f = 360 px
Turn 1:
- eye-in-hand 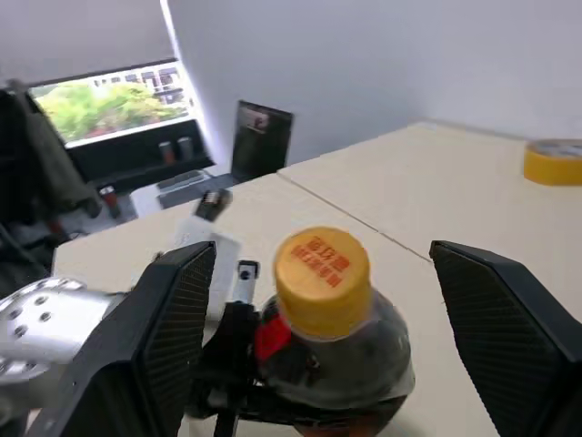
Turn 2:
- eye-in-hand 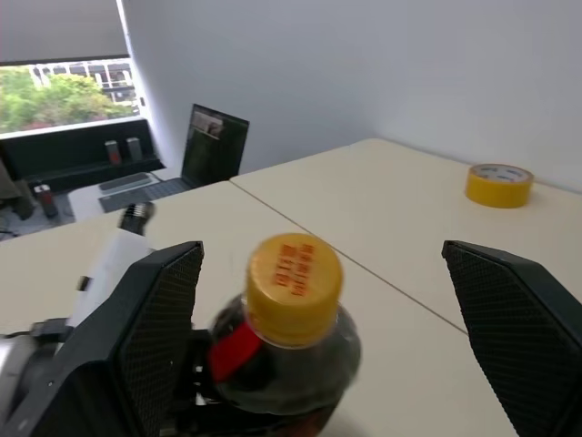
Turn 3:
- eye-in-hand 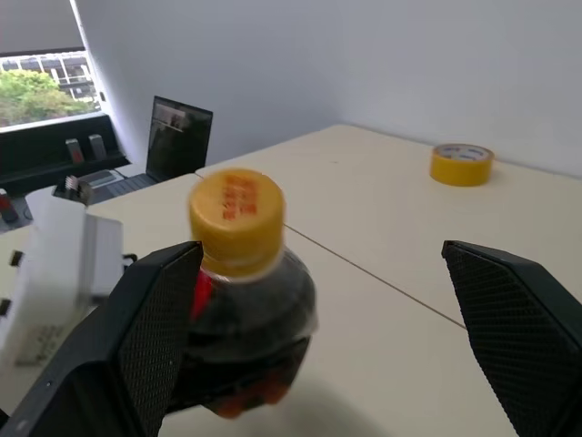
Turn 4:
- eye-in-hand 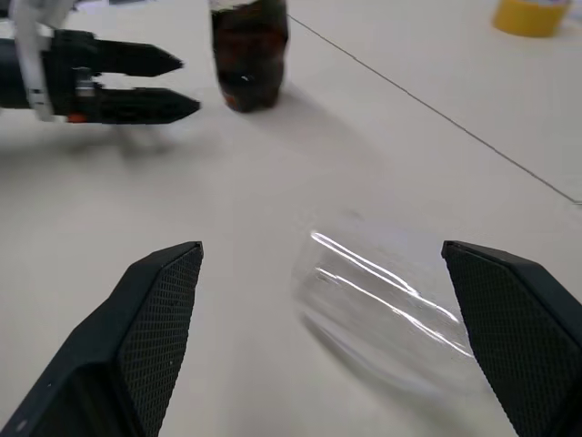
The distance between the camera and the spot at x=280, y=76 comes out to 0.339 meters.
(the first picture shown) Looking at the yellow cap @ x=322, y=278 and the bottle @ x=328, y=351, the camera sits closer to the yellow cap.
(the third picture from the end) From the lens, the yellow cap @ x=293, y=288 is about 0.093 meters away.
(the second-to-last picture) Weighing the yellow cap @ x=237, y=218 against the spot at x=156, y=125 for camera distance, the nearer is the yellow cap @ x=237, y=218.
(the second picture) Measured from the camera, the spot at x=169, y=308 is 0.078 meters away.
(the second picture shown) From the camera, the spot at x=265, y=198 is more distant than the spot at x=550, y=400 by 0.538 meters.
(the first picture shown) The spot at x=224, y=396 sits 0.158 meters from the camera.
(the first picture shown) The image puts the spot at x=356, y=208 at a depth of 0.529 meters.
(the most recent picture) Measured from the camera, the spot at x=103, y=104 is 0.265 meters away.
